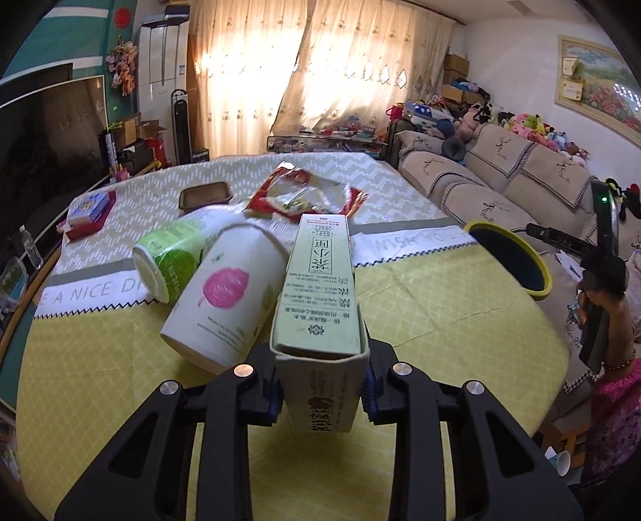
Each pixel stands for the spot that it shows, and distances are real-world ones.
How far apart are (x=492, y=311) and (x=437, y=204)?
1556 mm

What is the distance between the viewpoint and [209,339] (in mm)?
113

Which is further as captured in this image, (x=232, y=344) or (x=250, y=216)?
(x=250, y=216)

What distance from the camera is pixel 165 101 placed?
1.59 meters

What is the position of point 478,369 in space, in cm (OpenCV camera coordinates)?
(13.1, 8.6, 15.7)

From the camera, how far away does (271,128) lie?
244.9 centimetres

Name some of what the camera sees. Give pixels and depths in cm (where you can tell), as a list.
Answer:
- red-edged plastic wrapper [308,196]: 22.6 cm
- desk [100,380]
- green-and-white cup [172,256]: 15.6 cm
- pale green carton [320,304]: 8.9 cm
- brown tray [205,195]: 28.6 cm

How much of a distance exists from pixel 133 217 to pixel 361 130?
2.68 meters

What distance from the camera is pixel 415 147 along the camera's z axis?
6.259 feet

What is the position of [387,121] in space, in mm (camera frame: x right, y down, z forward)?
(814, -1684, 2475)

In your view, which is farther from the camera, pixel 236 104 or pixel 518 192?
pixel 236 104

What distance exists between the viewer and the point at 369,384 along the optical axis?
0.237ft

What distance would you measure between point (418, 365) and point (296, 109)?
289.6 centimetres

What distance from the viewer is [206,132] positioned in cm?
232.6

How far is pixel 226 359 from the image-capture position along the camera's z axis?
116 mm

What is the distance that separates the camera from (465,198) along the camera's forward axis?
1259 mm

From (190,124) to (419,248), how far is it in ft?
8.84

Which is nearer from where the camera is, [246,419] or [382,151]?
[246,419]
